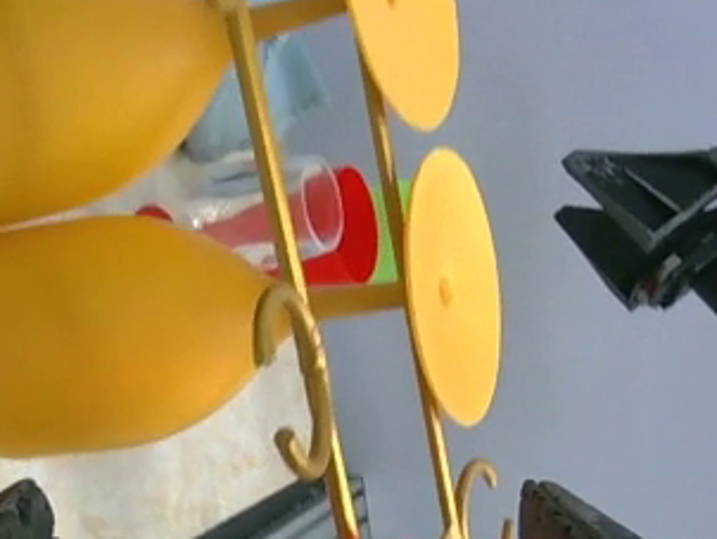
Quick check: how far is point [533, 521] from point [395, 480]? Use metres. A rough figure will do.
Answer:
~0.89 m
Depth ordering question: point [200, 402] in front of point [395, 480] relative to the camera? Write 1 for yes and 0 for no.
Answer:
1
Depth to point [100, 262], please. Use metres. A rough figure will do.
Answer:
~0.28 m
